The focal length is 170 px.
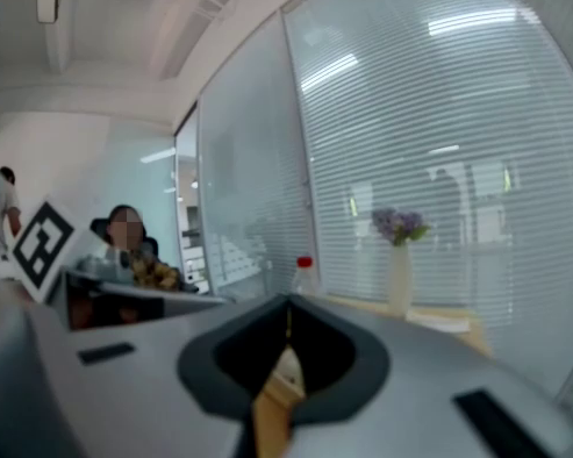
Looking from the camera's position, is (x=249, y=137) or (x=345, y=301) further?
(x=249, y=137)

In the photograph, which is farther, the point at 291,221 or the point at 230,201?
the point at 230,201

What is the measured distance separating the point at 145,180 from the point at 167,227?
2.110ft

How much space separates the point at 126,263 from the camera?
0.14 m

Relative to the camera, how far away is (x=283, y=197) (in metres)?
0.79

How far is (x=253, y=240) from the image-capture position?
3.159ft

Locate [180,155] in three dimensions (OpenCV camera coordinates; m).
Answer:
(-1.379, -0.935, 1.934)

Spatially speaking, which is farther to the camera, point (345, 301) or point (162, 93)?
point (162, 93)

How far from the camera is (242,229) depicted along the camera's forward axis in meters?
1.02

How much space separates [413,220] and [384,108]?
0.39 m

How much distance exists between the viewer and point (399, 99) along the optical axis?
41.4cm

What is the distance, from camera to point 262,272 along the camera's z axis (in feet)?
3.13

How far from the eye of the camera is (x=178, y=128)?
1.79m

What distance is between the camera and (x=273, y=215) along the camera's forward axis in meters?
0.84

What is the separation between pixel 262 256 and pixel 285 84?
0.90 metres

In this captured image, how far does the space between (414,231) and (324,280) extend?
0.40 metres

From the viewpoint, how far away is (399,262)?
41.4 cm

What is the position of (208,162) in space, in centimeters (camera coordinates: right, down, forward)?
(-61.7, -52.0, 124.4)

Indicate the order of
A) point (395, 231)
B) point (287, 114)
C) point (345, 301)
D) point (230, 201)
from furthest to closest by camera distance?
point (230, 201), point (287, 114), point (345, 301), point (395, 231)

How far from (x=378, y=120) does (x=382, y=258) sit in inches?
18.19

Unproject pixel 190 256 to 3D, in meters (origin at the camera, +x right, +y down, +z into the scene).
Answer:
(-1.429, 0.426, 2.408)

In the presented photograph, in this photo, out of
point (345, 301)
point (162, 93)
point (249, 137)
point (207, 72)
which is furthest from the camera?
point (162, 93)

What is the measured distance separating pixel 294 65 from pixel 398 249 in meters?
0.91
